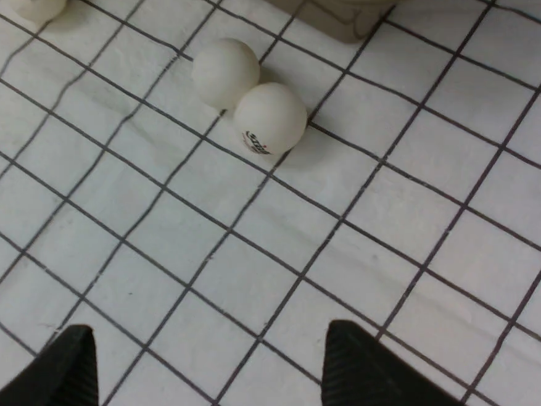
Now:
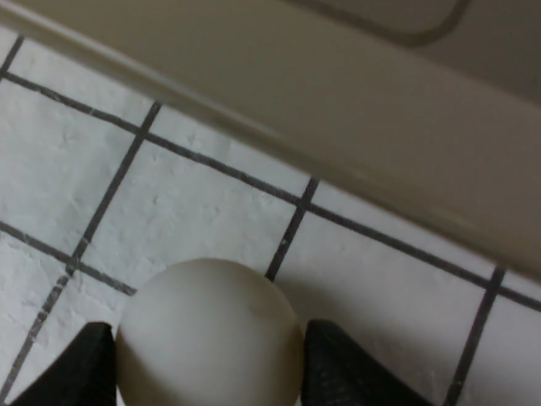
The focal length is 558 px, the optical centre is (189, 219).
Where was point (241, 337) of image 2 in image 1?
[241, 51]
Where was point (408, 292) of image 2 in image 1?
[312, 72]
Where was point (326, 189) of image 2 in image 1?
[288, 32]
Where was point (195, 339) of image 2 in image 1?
[226, 49]
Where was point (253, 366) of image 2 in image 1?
[243, 60]
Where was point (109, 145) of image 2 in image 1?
[201, 9]
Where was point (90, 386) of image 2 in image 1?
on the gripper
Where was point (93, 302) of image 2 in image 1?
[185, 68]
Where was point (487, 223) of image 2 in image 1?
out of view
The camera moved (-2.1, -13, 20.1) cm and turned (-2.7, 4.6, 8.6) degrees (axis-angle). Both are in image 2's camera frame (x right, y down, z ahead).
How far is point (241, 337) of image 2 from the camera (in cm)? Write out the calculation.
Match in image 1: (241, 51)
Lens distortion: small
Corrected for the turn = (241, 51) rotated by (2.7, -4.6, -8.6) degrees = (169, 20)
Parallax in y = 20 − 337 = -317 px
Pixels from centre = 20 − 219 = -199 px
Depth = (focal length × move down − pixels from centre × move ahead) ÷ parallax = (558 × (-13) − (-199) × 20.1) ÷ (-317) = (-7254 − (-3999.9)) ÷ (-317) = -3254.1 ÷ (-317) = 10.3 cm
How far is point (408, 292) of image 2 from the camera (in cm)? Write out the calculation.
Match in image 1: (312, 72)
Lens distortion: small
Corrected for the turn = (312, 72) rotated by (2.7, -4.6, -8.6) degrees = (242, 32)
Parallax in y = 32 − 292 = -260 px
Pixels from centre = 32 − 219 = -187 px
Depth = (focal length × move down − pixels from centre × move ahead) ÷ parallax = (558 × (-13) − (-187) × 20.1) ÷ (-260) = (-7254 − (-3758.7)) ÷ (-260) = -3495.3 ÷ (-260) = 13.4 cm
